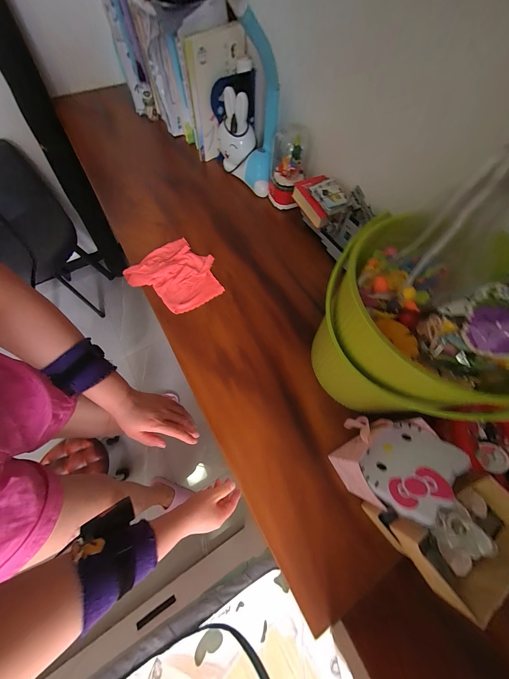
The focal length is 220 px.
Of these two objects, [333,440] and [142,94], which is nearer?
[333,440]

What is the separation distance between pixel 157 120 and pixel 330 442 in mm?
1298

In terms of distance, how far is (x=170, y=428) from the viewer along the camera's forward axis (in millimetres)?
405

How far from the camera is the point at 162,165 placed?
3.021 ft

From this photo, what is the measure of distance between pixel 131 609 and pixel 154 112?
1908mm

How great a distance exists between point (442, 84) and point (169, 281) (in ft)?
2.378

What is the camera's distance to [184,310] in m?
0.525

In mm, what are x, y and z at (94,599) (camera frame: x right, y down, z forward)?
(-190, 307, 264)

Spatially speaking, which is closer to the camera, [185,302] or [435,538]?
[435,538]

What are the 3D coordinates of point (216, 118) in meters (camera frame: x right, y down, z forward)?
(-0.118, -0.682, 0.689)

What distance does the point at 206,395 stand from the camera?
0.450 metres

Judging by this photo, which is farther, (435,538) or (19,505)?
(19,505)

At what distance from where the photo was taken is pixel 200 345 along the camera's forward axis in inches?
19.48

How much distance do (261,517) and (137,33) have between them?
1.338 m

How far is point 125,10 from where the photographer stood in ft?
2.183

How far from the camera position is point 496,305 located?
246 millimetres

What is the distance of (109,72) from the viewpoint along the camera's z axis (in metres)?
0.863

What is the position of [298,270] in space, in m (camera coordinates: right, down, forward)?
(0.112, -0.175, 0.566)

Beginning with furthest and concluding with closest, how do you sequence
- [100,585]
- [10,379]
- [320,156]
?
1. [320,156]
2. [10,379]
3. [100,585]

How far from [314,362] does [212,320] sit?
0.247 meters

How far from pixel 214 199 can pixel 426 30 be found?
1.897ft

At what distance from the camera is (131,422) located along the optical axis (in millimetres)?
387

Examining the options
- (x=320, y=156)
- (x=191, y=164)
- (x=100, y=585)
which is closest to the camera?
(x=100, y=585)
